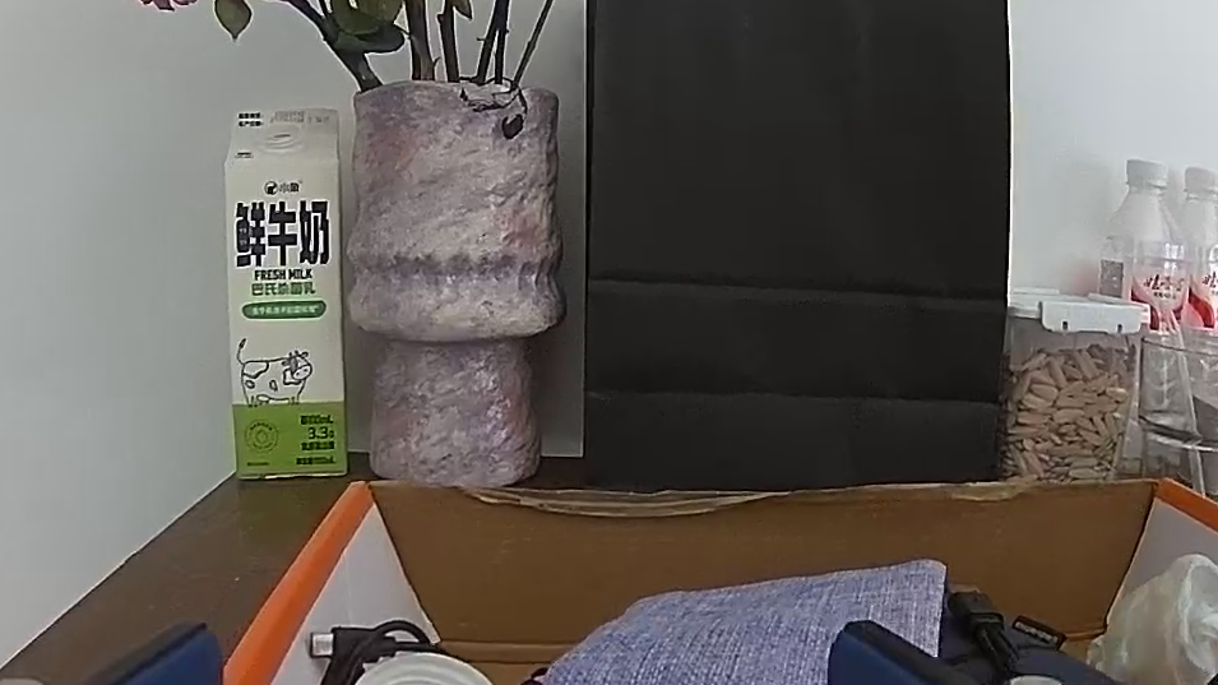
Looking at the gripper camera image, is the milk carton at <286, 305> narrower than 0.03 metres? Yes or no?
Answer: no
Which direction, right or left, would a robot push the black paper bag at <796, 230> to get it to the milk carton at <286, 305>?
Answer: left
